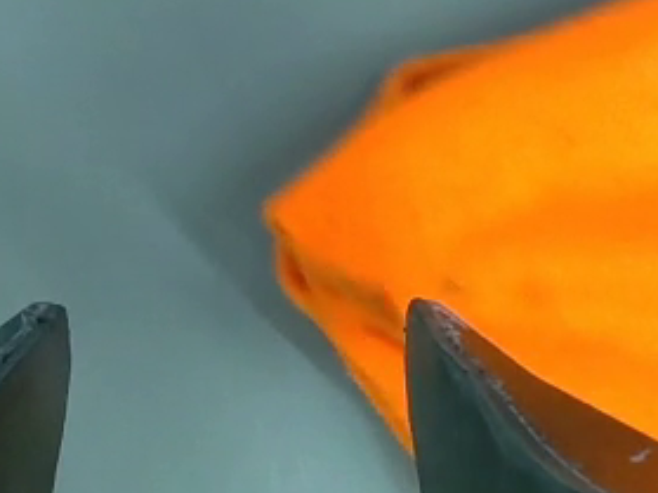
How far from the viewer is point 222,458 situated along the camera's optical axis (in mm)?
194

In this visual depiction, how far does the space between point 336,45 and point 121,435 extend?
0.299 feet

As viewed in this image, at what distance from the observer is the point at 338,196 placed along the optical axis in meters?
0.167

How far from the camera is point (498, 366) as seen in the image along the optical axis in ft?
0.380

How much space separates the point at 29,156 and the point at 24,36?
2.4 cm

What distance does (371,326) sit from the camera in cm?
17.7

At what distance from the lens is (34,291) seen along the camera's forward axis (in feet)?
0.602

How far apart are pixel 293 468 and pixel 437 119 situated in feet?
0.265

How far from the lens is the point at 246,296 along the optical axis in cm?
18.9

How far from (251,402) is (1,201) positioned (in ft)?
0.216

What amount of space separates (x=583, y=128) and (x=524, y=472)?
0.090 m

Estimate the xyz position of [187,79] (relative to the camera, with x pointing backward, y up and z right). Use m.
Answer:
(-0.181, 0.033, -0.028)

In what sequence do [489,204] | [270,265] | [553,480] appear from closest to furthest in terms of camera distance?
[553,480], [489,204], [270,265]

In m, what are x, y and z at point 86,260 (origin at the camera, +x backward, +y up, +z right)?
(-0.184, -0.003, -0.050)

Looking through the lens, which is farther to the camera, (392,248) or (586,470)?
(392,248)

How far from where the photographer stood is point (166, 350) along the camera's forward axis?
0.619 feet

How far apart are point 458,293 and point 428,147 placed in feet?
0.091

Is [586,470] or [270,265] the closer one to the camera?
[586,470]

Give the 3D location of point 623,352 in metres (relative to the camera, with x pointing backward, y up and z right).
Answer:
(-0.180, -0.020, 0.055)

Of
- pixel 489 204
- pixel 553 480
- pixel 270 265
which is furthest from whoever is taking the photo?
pixel 270 265

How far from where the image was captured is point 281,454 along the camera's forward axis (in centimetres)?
19.5

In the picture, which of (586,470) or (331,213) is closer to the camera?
(586,470)

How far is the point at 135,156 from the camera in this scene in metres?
0.182
